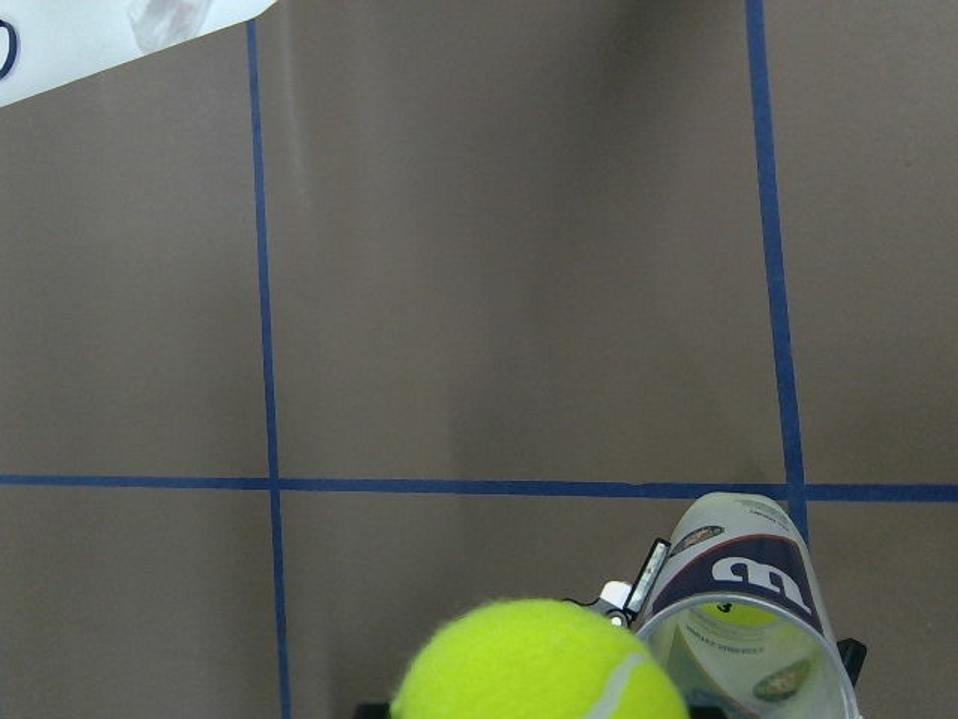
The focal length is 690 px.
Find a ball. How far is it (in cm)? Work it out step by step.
Position in the image: (520, 658)
Edges: (415, 659), (653, 659)
Size in the image = 653 - 415 = 238 px
True size ~ 4.7 cm
Distance from the camera = focal length * true size / size in the image = 690 * 4.7 / 238 = 13.6 cm
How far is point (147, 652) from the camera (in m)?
0.651
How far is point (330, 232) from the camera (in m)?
0.561
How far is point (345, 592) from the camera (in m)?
0.556
